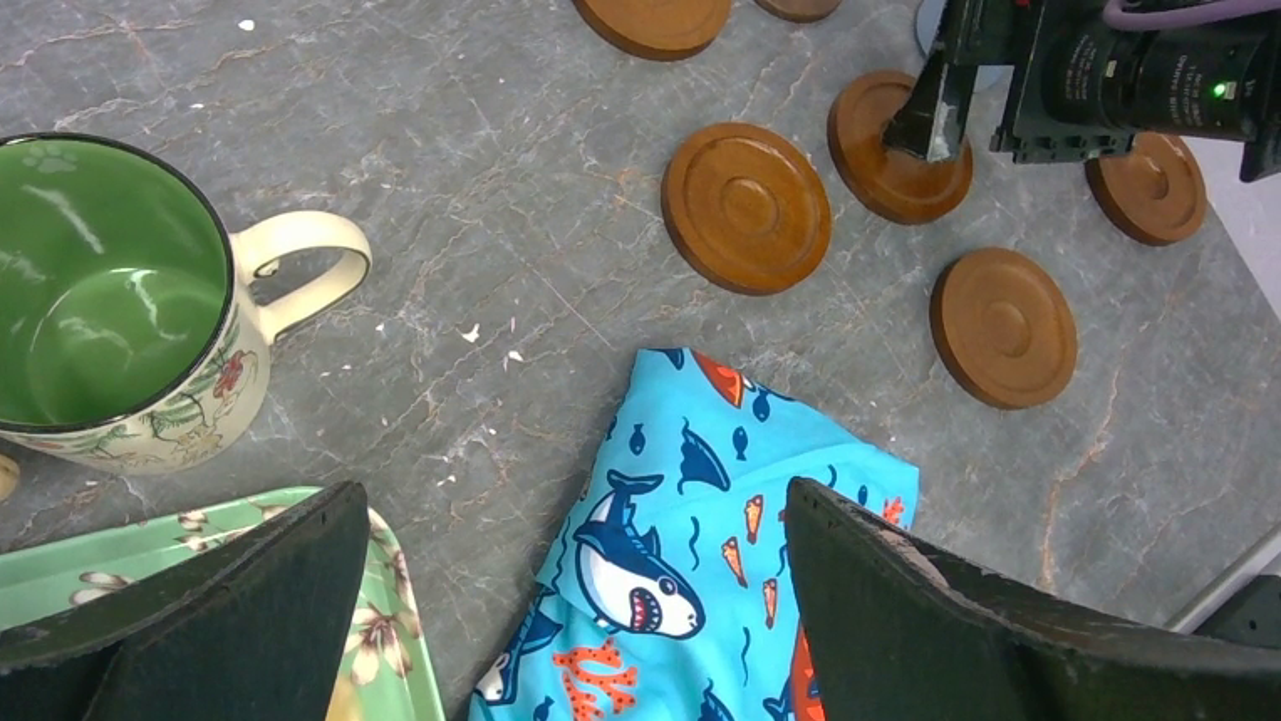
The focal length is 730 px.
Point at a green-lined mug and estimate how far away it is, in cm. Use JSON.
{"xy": [69, 322], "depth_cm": 31.2}
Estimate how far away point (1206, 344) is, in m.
0.541
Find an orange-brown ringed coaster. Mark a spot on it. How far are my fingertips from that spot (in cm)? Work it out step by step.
Where the fingertips would meet: at (572, 495), depth: about 14.9 cm
Orange-brown ringed coaster: at (1001, 319), depth: about 47.5 cm
Forward = object depth - fingertip depth = 47.5 - 14.9 = 32.6 cm
Right of the fingertips: about 27.9 cm
Down from the fingertips: about -7.5 cm
Total distance = sqrt(forward^2 + right^2 + down^2) = sqrt(32.6^2 + 27.9^2 + (-7.5)^2) = 43.6 cm
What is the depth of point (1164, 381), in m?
0.519
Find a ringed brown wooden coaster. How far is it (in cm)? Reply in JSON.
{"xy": [646, 41], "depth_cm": 43.8}
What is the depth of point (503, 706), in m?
0.328
